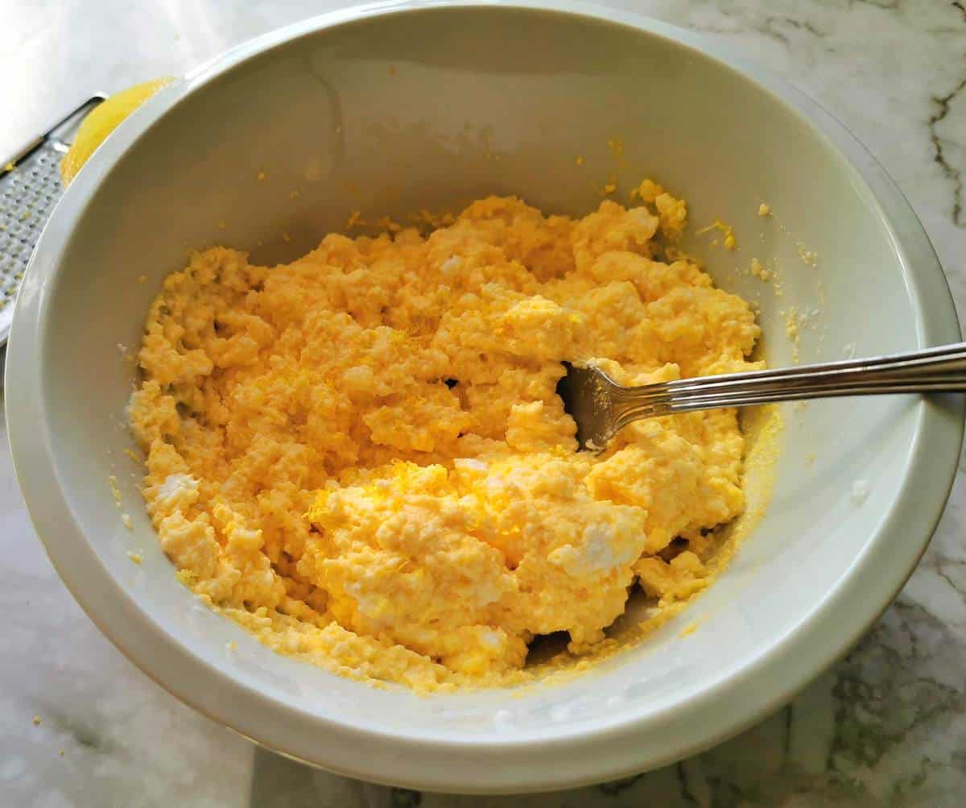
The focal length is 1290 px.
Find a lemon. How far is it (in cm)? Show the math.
Pixel: (105, 124)
Edge pixels: (61, 179), (155, 78)
Apparent size = √((155 - 61)² + (179 - 78)²) = 138 px
True size ≈ 4.6 cm
Depth = focal length × true size / apparent size = 1290 × 4.6 / 138 = 43.0 cm
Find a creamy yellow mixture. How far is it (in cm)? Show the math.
Pixel: (439, 439)
Edge pixels: (145, 482), (753, 366)
Apparent size = √((753 - 145)² + (482 - 366)²) = 619 px
True size ≈ 17.0 cm
Depth = focal length × true size / apparent size = 1290 × 17.0 / 619 = 35.4 cm
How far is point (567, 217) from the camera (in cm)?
40.2
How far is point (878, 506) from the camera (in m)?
0.299
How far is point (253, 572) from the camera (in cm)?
32.9
